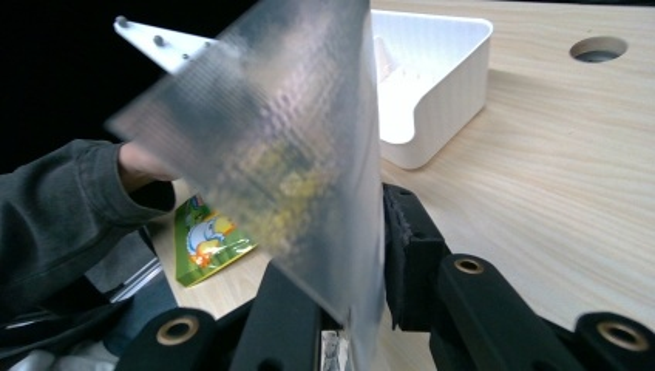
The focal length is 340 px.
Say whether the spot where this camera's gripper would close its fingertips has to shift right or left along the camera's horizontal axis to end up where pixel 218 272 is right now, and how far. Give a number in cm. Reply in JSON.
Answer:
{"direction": "left", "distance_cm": 12.8}

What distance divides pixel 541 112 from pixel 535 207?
121mm

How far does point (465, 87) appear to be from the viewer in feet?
1.050

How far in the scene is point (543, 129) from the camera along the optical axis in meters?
0.328

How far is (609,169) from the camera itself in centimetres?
27.8

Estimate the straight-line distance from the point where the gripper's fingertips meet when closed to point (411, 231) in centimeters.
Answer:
3.8

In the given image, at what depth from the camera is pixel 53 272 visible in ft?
1.223

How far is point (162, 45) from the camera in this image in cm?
25.5

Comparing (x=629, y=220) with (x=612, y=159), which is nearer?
(x=629, y=220)

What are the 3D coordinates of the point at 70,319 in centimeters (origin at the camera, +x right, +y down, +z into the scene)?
(-38.8, 20.2, 50.3)

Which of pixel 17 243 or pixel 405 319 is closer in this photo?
pixel 405 319

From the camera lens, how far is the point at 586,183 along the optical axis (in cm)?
27.7

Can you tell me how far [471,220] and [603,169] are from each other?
11.5 cm

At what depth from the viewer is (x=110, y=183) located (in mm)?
347

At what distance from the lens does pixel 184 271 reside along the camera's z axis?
36.5 cm

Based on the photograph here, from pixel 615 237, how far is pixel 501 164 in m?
0.105

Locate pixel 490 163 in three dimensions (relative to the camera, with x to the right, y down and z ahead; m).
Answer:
(0.159, -0.022, 0.326)

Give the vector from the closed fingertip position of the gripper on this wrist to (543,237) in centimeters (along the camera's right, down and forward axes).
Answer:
(16.1, 3.4, 15.0)

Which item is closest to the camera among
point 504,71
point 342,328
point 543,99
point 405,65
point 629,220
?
point 342,328

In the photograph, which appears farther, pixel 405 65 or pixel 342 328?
pixel 405 65

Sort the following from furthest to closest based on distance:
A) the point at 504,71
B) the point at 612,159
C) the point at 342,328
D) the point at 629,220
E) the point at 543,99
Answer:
the point at 504,71, the point at 543,99, the point at 612,159, the point at 629,220, the point at 342,328

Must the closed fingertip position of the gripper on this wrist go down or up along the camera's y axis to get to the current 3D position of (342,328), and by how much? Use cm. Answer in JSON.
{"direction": "down", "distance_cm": 2.5}

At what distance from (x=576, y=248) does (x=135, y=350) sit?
294 millimetres

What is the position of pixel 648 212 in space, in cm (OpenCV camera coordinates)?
(23.7, 2.0, 24.7)

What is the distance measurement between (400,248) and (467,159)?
0.955 feet

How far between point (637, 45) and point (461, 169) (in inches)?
9.19

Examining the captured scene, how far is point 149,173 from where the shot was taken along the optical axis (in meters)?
0.361
